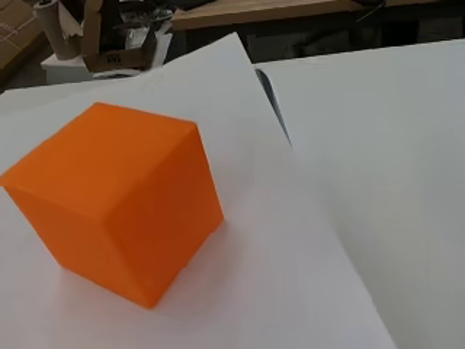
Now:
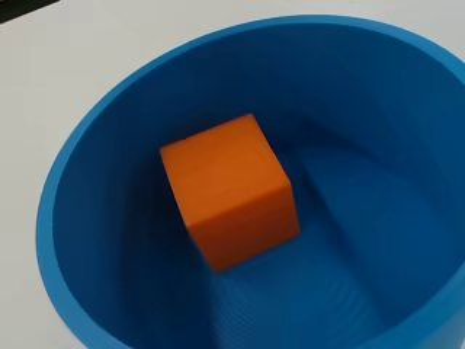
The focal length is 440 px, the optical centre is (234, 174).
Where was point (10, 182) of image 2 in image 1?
[441, 190]
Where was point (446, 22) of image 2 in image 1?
out of view
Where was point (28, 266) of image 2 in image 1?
out of view
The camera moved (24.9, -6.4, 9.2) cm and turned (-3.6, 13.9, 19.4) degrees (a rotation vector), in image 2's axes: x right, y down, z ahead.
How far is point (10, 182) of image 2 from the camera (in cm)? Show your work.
In image 1: (441, 190)
Lens distortion: small
Corrected for the turn = (441, 190) rotated by (3.6, -13.9, -19.4) degrees = (314, 115)
Parallax in x = 314 - 10 = 304 px
Pixels from centre = 314 - 234 = 80 px
Depth = (focal length · move right - pixels from centre · move ahead) / parallax = (440 · 24.9 - 80 · 9.2) / 304 = (10956 - 736) / 304 = 10220 / 304 = 33.6 cm
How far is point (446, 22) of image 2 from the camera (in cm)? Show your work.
In image 1: out of view, so can't triangulate
Estimated depth ≈ 33.9 cm
